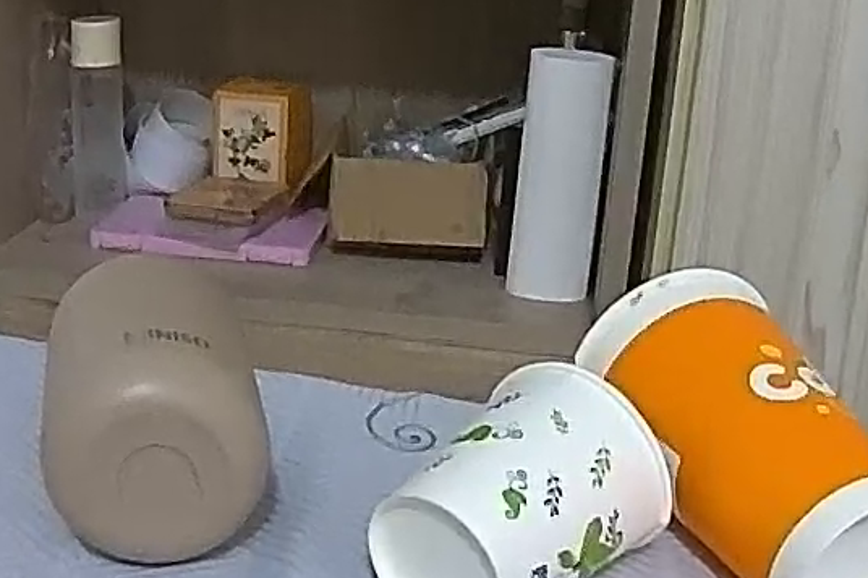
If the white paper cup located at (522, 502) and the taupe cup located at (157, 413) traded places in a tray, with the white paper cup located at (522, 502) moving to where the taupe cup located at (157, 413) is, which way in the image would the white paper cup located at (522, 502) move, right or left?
left
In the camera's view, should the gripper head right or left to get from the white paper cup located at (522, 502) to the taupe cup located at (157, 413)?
left
